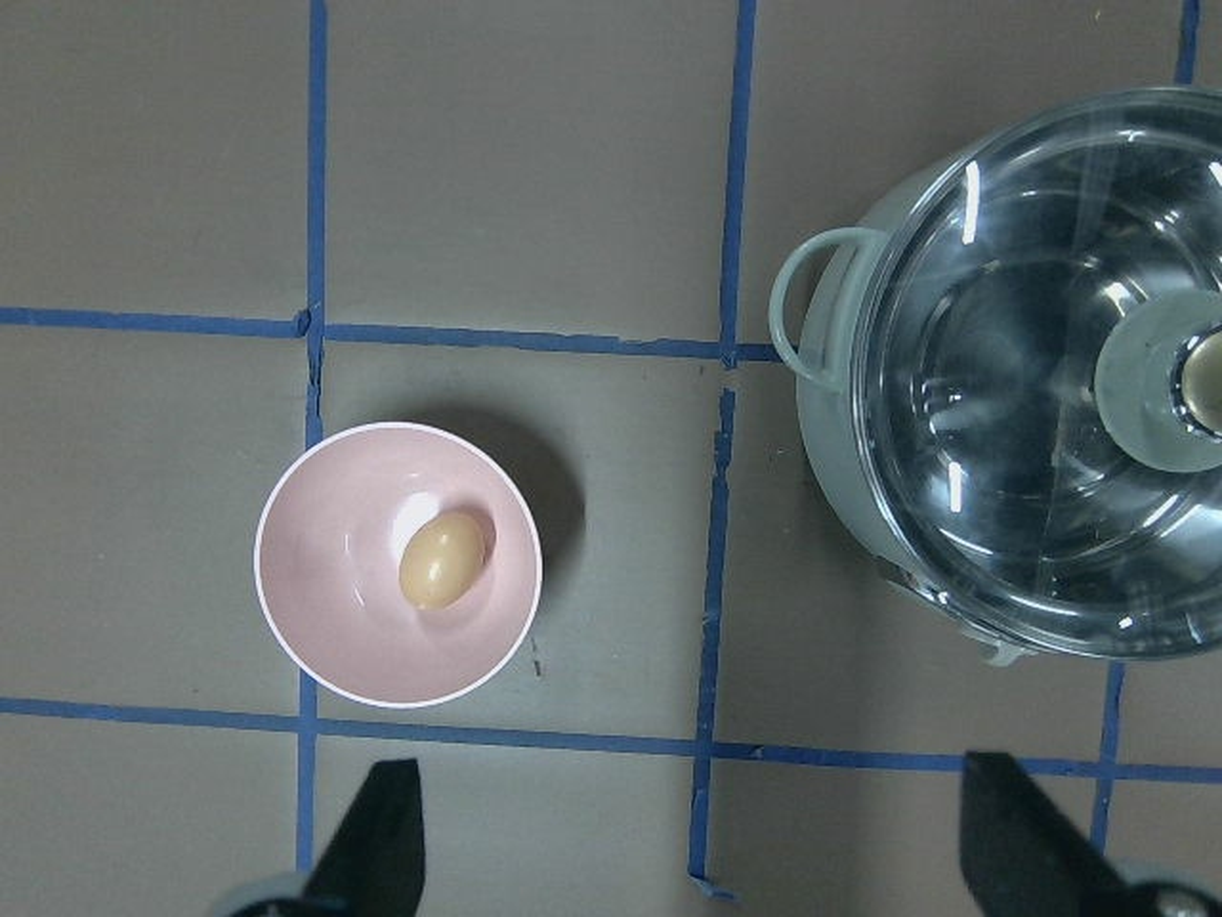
Input: What's the minimum gripper opening that fits around the tan egg at x=443, y=554?
Output: Best guess: 0.056 metres.
Input: Estimate how far from the lens the tan egg at x=443, y=554 is.
Output: That's 0.489 metres.
